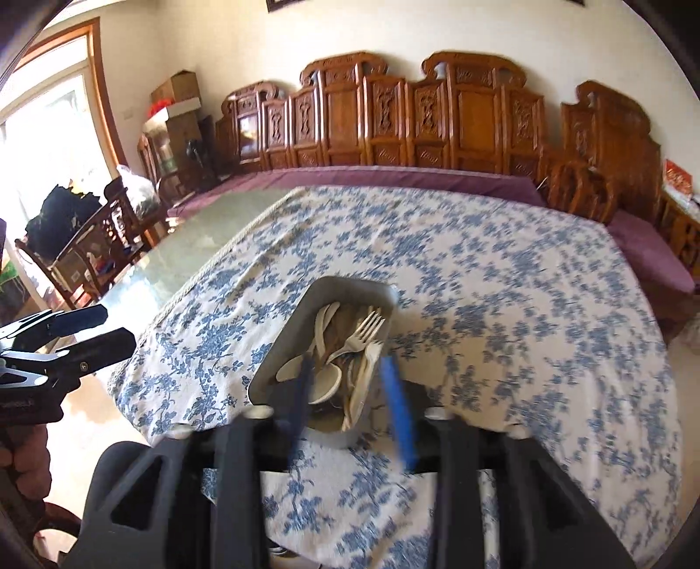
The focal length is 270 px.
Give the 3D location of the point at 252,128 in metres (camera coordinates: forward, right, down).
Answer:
(1.483, -0.644, -1.125)

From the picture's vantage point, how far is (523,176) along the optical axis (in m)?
1.007

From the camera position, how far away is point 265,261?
531 millimetres

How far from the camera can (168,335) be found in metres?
0.410

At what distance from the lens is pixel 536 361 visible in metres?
0.281

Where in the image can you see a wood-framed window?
(53,131)

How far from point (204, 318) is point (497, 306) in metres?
0.487

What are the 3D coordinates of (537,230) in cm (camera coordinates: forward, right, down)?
(49.9, 43.6, -15.0)

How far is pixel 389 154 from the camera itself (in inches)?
49.46

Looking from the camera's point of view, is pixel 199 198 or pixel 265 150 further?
pixel 265 150

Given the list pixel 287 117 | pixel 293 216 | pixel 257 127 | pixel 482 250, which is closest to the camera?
pixel 482 250

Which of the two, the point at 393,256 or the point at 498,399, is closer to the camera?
the point at 498,399

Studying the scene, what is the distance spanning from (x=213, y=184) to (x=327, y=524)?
1.949 metres

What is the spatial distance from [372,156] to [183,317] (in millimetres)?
1237

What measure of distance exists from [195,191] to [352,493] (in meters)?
1.909

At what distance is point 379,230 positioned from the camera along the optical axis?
1.836 ft

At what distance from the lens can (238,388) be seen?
1.040ft

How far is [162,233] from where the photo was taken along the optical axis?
161.4 cm
